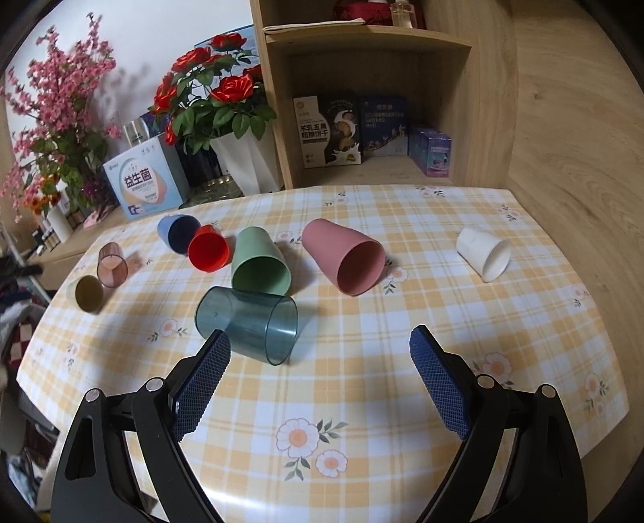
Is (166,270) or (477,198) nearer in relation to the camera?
(166,270)

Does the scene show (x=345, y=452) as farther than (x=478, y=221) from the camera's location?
No

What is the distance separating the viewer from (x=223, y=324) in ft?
0.723

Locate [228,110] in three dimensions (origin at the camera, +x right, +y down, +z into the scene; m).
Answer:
(-0.172, -0.302, 0.388)

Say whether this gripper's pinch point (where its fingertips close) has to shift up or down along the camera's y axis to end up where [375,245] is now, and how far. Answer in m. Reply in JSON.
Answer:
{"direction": "up", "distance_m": 0.062}

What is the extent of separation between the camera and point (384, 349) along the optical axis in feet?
0.796

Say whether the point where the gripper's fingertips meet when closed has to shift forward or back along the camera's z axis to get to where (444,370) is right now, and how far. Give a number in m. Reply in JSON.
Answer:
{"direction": "back", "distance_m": 0.053}

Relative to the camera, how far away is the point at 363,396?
208 mm

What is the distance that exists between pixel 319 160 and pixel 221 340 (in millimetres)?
684

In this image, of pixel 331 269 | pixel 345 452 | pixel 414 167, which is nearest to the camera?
pixel 345 452

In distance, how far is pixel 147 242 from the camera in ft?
1.570

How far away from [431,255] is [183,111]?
50.3cm

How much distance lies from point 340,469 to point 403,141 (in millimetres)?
824

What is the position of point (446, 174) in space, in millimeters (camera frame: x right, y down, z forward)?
(348, -251, 576)

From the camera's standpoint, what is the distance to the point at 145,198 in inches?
25.16

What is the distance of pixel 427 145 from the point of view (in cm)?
54.5

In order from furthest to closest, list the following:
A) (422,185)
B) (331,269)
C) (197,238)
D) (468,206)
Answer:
(422,185)
(468,206)
(197,238)
(331,269)

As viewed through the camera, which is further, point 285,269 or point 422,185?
point 422,185

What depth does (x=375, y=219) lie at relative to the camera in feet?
1.374

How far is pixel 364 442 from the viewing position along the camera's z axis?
174 millimetres

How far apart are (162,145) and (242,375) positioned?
651 mm

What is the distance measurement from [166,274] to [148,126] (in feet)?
1.920

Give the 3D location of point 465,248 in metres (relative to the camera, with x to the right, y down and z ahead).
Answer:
(0.201, -0.026, 0.296)

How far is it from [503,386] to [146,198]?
3.066 feet

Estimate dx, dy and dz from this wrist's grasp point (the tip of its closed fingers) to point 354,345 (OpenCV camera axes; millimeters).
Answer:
(38, 46, 121)

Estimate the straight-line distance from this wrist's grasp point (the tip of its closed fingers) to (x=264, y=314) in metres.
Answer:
0.095

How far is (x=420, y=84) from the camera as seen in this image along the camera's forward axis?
587mm
